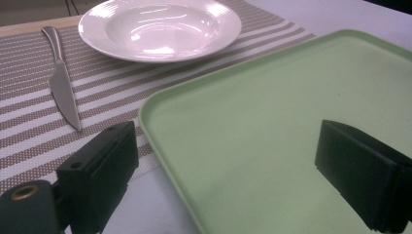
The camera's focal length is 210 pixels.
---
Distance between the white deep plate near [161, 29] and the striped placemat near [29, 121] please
0.209 m
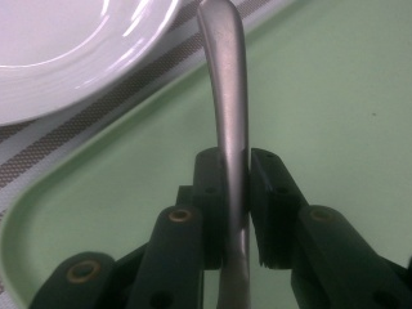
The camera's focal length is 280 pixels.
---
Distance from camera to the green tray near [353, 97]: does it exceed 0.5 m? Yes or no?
No
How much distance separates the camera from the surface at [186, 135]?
0.164 m
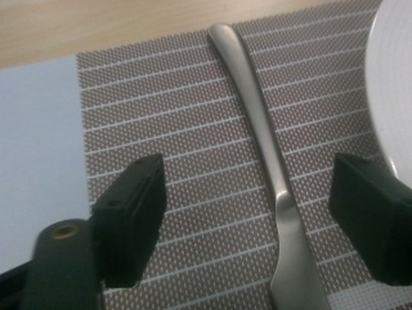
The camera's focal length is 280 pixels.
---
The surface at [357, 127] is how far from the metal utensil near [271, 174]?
0.053 m
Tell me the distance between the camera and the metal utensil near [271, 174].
0.128 m
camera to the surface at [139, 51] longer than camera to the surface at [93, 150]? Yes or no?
Yes
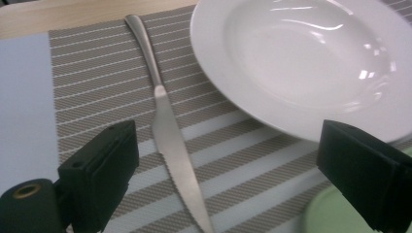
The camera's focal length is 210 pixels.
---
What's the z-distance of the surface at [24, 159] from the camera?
0.148 m
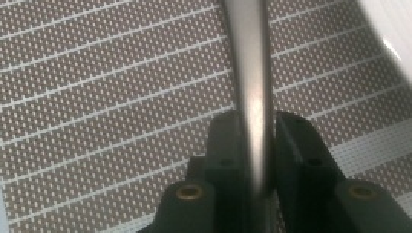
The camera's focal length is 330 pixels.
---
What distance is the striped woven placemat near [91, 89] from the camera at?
0.117 m
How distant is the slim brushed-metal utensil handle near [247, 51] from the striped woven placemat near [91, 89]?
0.055 m
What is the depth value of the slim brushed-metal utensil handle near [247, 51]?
0.104 m
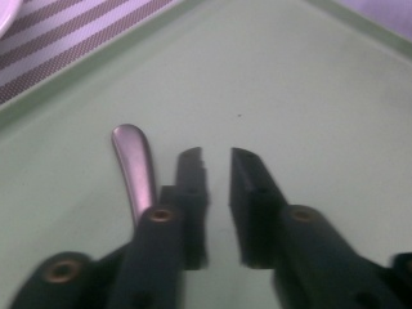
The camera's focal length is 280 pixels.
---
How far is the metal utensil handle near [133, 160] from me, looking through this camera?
0.150 m
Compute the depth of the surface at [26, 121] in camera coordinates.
0.146 m
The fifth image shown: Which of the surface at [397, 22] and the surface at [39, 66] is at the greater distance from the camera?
The surface at [39, 66]
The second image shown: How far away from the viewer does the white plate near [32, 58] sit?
0.167 m
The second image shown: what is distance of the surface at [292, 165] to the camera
0.165 m
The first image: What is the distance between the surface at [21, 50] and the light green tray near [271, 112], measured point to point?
0.327 m
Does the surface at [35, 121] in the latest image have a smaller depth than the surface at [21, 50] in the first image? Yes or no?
Yes
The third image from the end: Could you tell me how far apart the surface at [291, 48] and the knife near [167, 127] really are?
0.152 m
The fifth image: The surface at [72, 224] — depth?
0.106 m
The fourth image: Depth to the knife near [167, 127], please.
0.166 m
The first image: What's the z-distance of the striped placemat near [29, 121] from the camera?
0.193 m
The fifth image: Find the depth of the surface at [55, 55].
0.120 m
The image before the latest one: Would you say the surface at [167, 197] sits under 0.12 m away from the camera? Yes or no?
Yes
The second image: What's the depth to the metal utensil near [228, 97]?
0.096 m
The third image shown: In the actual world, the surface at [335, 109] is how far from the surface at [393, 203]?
0.086 m
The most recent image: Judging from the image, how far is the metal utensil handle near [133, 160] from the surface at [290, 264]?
0.105 m
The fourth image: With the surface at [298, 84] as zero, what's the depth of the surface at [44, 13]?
0.038 m
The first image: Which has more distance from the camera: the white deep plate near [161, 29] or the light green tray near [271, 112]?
The white deep plate
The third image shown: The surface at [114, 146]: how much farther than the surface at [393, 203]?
0.074 m
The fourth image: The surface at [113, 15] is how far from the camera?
0.233 m
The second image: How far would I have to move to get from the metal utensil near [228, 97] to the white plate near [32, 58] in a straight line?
0.137 m
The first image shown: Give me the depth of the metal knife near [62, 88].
0.223 m
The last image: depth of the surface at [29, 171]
0.134 m
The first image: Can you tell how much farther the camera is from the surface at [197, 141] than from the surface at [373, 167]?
0.122 m
